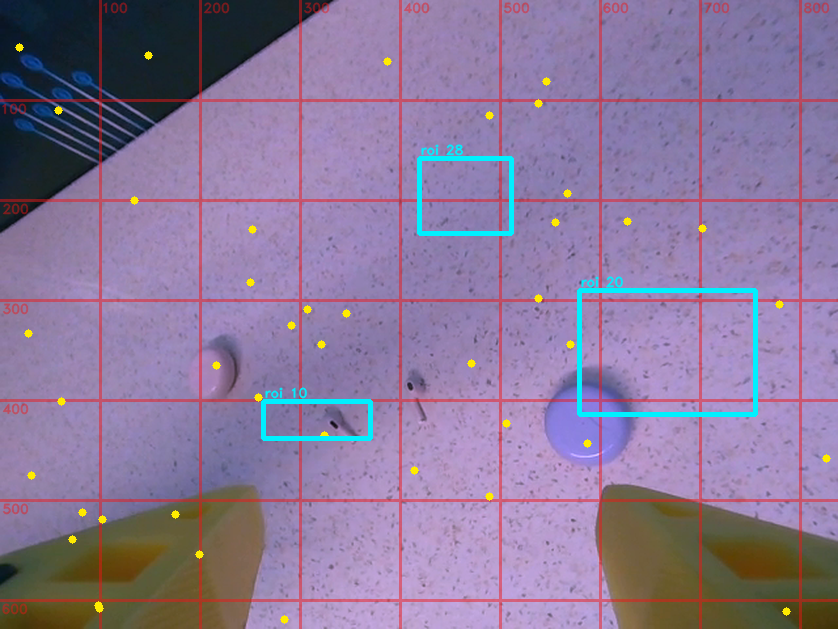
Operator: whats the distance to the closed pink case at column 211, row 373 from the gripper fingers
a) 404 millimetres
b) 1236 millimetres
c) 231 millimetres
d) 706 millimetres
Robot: a
